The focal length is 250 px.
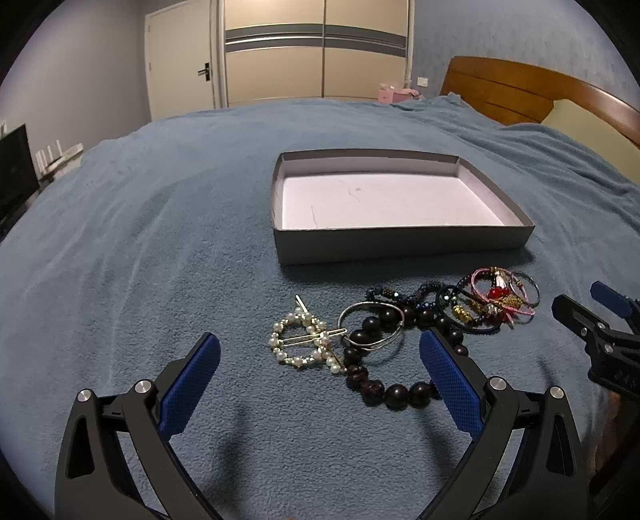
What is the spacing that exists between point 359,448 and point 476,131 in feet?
3.356

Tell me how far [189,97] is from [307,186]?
9.795ft

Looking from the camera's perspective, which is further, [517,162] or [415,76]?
[415,76]

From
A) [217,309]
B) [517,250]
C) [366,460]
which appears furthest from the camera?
[517,250]

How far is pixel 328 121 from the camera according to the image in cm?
66.0

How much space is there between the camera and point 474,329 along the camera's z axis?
0.528 ft

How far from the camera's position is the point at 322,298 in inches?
7.34

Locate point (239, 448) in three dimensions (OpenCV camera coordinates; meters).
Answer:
(-0.044, 0.100, 0.102)

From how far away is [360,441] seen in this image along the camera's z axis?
10.9cm

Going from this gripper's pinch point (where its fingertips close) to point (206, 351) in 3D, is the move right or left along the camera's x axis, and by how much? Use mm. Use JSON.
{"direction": "left", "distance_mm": 48}

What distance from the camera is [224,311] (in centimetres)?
17.1

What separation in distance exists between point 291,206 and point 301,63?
88.91 inches

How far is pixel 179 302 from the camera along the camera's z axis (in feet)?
0.561

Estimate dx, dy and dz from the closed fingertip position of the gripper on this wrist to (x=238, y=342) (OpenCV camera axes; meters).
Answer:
(-0.054, 0.018, 0.024)

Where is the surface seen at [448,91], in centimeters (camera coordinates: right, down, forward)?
(93.5, -125.0, 128.3)

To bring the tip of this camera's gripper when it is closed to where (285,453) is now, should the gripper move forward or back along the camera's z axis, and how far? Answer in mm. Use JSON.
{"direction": "back", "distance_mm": 29}

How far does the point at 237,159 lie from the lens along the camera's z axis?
0.388 metres

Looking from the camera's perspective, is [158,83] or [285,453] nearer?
[285,453]

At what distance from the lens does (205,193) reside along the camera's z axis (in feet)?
0.963

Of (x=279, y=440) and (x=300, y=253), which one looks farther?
(x=300, y=253)

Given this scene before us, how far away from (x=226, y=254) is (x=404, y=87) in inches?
105.30

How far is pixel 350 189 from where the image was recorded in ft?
0.991

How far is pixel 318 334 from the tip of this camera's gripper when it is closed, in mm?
34

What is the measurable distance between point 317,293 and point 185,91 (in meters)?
3.159

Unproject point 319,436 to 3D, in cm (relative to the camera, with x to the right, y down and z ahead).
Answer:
(0.0, 9.4, 11.1)

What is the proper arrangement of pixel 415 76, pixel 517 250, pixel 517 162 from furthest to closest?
pixel 415 76
pixel 517 162
pixel 517 250

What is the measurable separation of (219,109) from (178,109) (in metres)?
1.930
